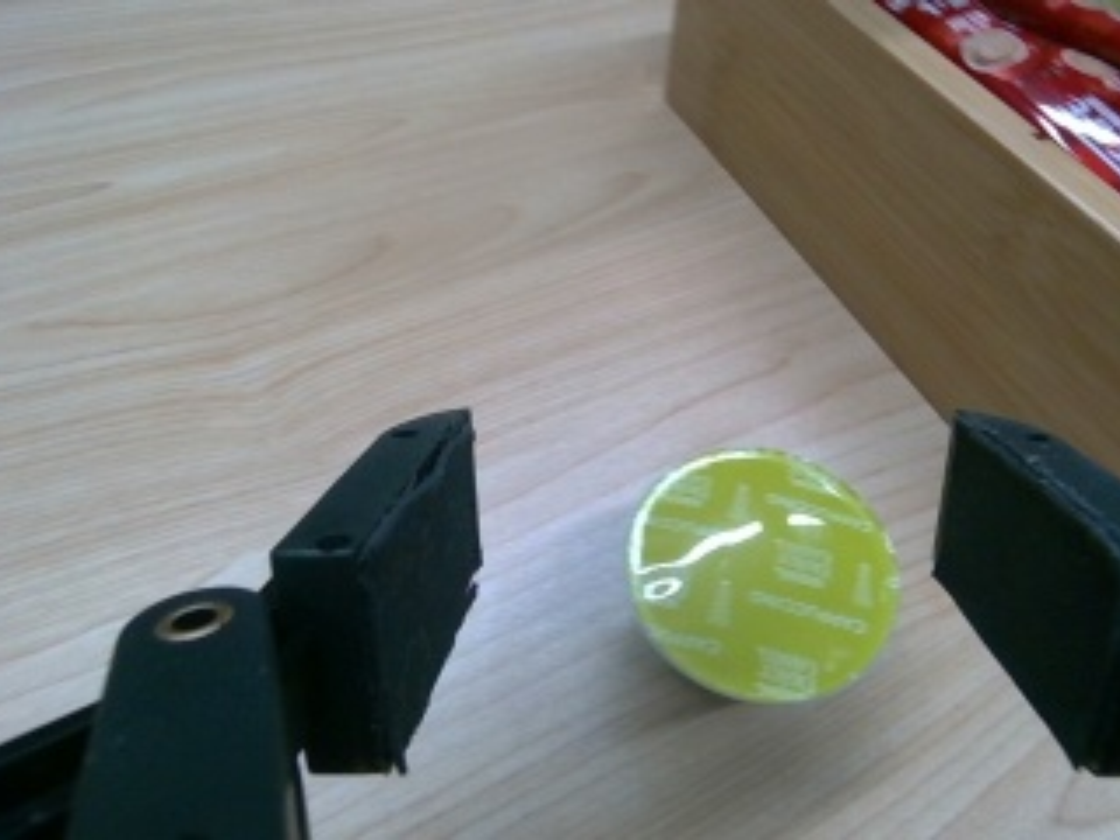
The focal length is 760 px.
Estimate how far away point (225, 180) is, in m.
0.25
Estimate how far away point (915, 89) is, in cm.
18.7
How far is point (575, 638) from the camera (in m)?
0.17
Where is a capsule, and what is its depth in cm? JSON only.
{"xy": [764, 572], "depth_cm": 14.4}
